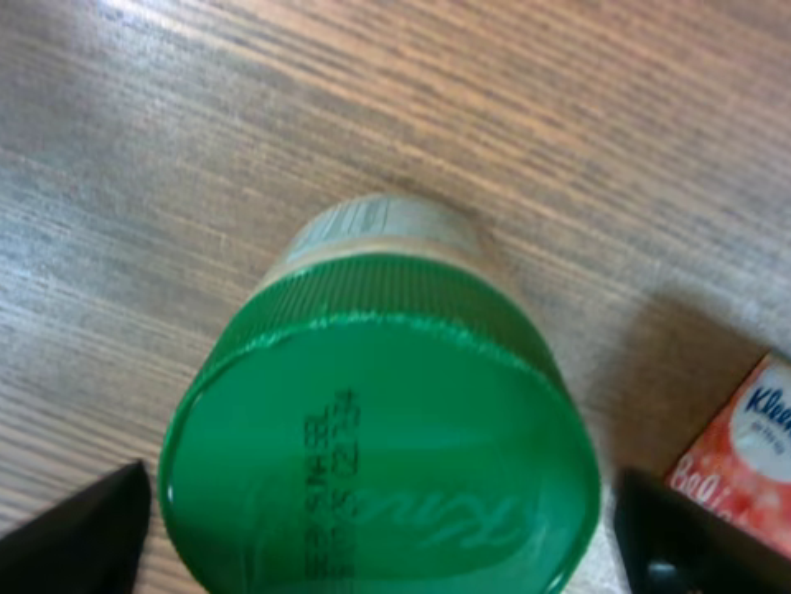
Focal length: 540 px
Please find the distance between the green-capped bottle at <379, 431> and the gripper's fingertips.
2.5 centimetres
